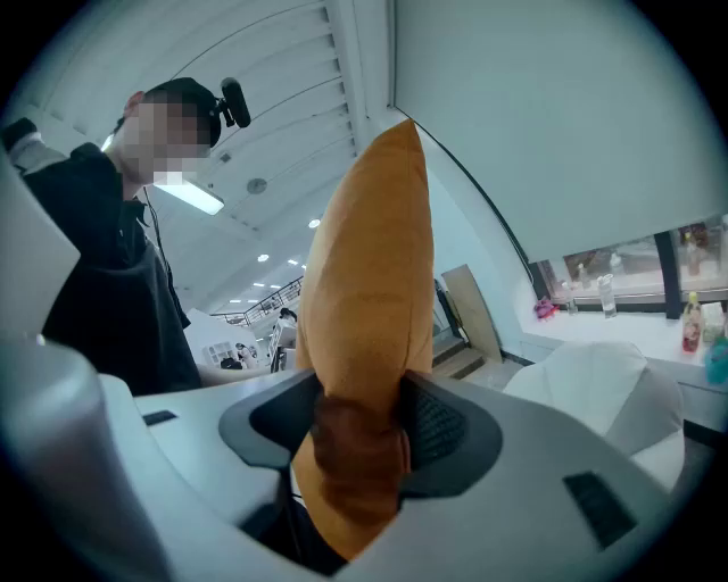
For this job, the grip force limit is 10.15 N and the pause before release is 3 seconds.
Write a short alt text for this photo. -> A wide-angle gripper view of an orange-yellow cushion held upright in a bright room, with a person standing to the left.
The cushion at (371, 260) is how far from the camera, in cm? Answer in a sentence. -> It's 8.4 cm away.
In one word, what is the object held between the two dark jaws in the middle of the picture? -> Cushion
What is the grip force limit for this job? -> The grip force limit is 10.15 N.
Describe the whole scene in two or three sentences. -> A gripper with dark pads holds an orange-yellow cushion upright in a bright indoor space with a white ceiling. A person in dark clothes and a cap stands on the left. On the right there is a white seat in front of a ledge with bottles and other small items, below a large pale blind.
